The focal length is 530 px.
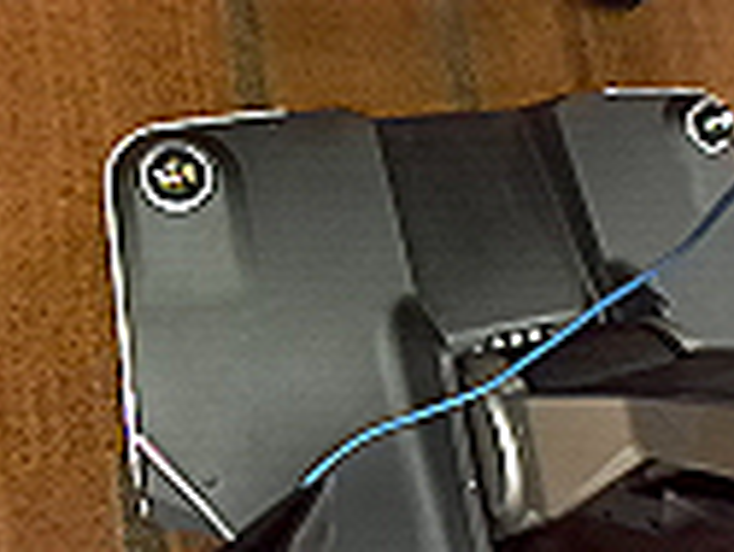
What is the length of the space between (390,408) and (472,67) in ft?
2.076

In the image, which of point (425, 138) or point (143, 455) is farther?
point (425, 138)

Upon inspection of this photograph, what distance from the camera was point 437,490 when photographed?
394 mm

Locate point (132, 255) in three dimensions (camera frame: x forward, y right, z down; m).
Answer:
(0.421, -0.178, -0.016)

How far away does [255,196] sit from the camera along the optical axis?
1.467ft

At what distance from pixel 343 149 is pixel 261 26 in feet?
1.360

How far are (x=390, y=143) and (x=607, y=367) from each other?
0.967 feet

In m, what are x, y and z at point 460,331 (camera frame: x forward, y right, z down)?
(0.462, 0.083, 0.049)

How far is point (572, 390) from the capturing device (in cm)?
31.6

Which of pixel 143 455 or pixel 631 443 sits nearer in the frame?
pixel 631 443

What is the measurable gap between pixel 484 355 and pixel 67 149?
59.0 cm

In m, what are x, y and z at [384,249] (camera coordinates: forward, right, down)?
(0.449, 0.015, -0.022)

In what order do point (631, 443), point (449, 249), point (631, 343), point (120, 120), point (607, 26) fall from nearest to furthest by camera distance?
point (631, 443), point (631, 343), point (449, 249), point (120, 120), point (607, 26)

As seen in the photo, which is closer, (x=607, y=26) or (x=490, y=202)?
(x=490, y=202)

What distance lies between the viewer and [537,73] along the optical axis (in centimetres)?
86.8

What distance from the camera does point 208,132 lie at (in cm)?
45.3

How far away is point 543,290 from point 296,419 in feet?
0.832

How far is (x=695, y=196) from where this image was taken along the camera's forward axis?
53.2cm

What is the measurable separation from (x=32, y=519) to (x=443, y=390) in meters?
0.521

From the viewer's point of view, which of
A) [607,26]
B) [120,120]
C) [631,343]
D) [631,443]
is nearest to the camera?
[631,443]

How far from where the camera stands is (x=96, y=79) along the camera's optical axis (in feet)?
2.356

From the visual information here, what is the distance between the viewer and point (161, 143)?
0.436m

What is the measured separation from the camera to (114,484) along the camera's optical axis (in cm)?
64.7
